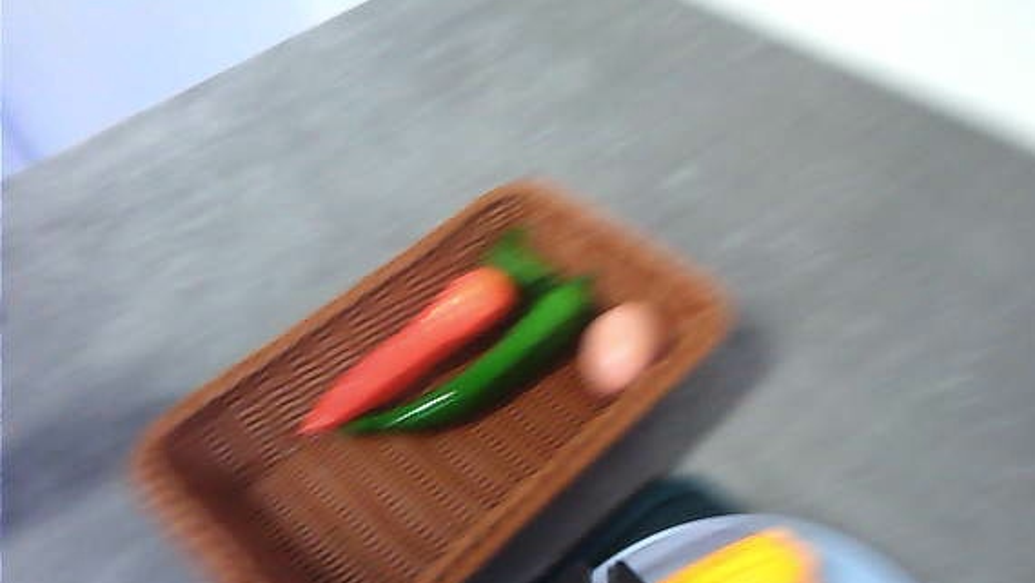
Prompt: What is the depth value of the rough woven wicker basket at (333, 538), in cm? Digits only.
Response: 44.5

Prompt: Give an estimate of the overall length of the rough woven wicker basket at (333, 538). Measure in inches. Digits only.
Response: 11.6

